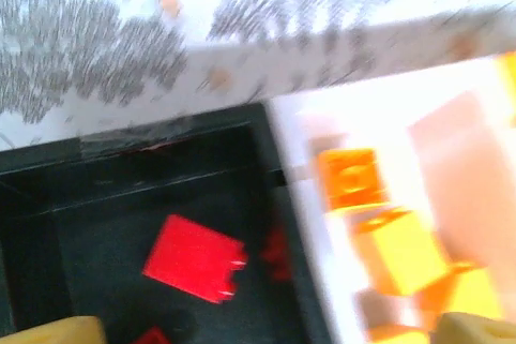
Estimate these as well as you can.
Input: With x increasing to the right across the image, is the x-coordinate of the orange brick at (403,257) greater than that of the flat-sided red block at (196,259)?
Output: yes
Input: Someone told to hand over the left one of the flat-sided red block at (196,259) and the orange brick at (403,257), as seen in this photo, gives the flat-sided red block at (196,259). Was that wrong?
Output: no
